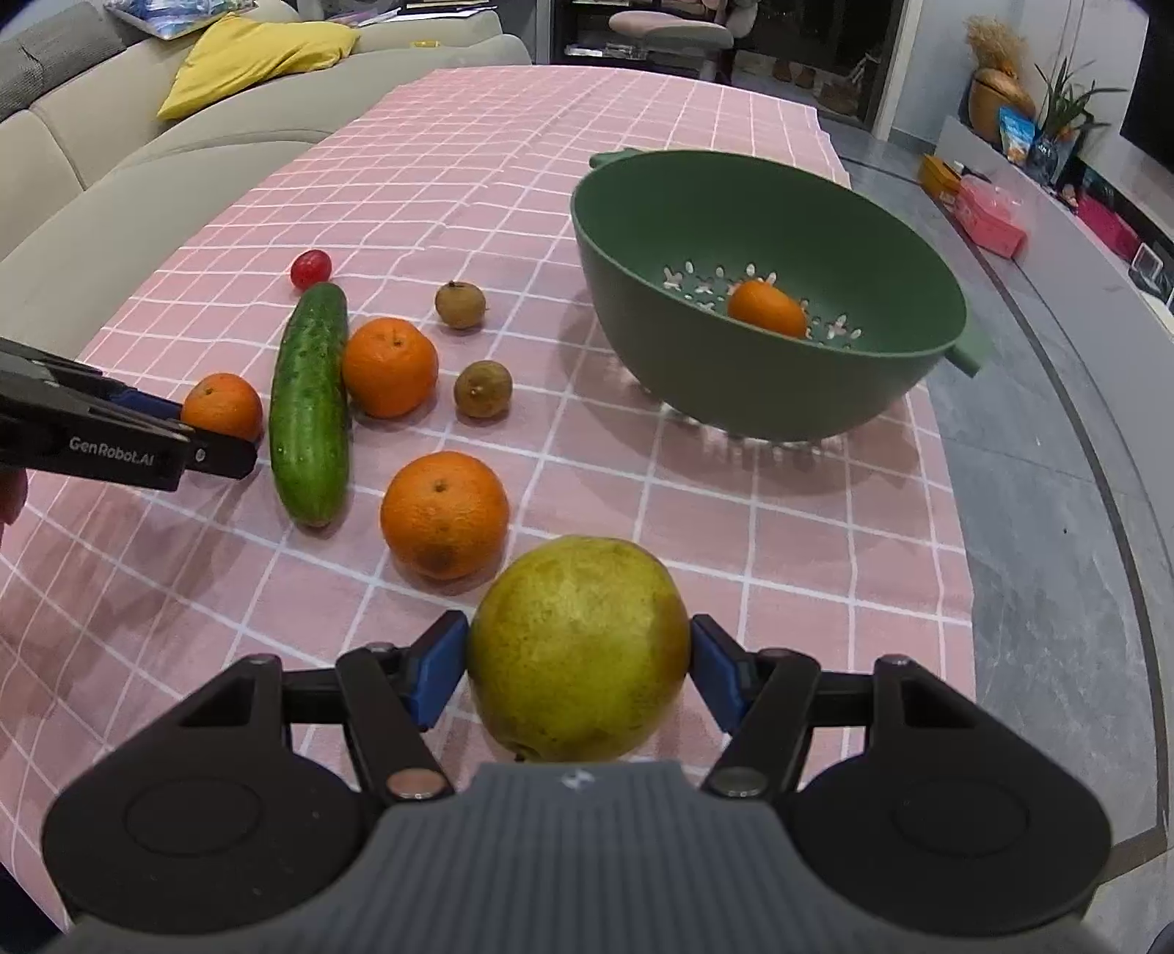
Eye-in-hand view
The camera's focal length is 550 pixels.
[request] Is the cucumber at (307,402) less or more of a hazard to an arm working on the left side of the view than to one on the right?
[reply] more
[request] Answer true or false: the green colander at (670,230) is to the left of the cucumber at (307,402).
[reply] false
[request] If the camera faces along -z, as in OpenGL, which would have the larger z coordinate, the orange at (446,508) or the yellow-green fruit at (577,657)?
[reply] the yellow-green fruit
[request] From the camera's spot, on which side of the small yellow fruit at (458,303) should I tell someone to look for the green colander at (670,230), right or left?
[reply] right
